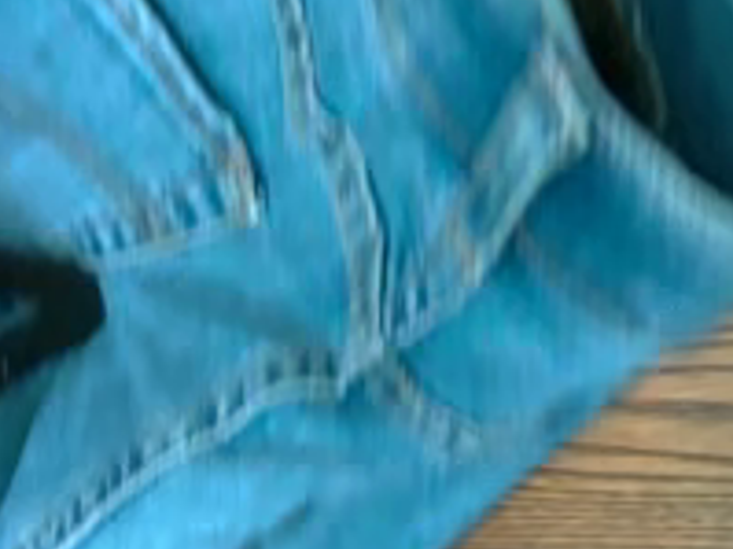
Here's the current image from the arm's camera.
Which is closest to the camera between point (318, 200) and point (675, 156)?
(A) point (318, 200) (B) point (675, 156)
B
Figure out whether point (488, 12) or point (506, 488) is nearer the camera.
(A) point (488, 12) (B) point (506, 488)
A
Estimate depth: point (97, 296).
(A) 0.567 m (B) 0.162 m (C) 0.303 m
C
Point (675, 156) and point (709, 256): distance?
0.021 m
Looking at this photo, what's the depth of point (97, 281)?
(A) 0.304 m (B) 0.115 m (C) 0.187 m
A
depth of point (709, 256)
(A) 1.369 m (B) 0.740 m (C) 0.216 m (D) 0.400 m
C
